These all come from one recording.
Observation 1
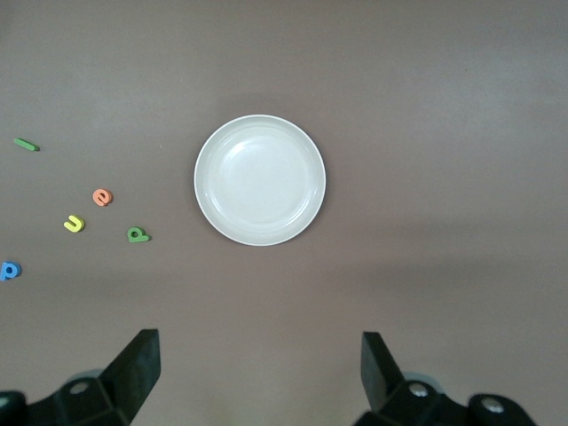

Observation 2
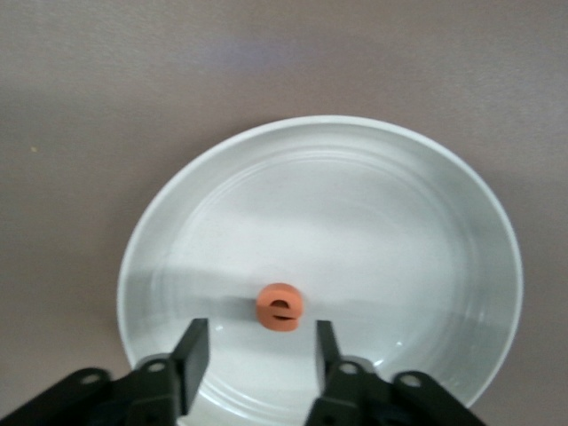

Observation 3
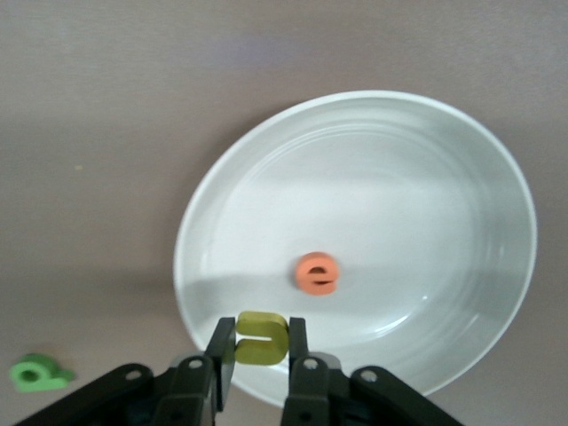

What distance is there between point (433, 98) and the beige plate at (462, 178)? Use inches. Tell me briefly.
Straight line: 1.8 inches.

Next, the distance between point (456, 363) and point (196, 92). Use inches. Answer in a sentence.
It comes to 8.8 inches.

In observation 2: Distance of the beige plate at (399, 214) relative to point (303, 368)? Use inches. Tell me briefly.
Close to 4.2 inches.

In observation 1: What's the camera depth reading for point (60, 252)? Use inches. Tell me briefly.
22.0 inches.

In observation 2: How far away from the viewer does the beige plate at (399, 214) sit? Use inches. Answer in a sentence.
I'd say 6.9 inches.

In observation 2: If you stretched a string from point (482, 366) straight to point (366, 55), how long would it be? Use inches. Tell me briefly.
Approximately 6.7 inches.

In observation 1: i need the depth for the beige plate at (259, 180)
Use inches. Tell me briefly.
21.2 inches from the camera.

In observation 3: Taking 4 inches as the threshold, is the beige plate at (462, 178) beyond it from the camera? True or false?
True

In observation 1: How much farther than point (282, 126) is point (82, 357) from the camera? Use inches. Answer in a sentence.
Point (82, 357) is 3.3 inches farther back.

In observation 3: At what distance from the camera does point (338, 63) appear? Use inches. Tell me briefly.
Roughly 6.9 inches.

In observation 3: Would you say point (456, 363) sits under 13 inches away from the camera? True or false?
True

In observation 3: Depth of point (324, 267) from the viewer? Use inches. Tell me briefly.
Approximately 7.9 inches.

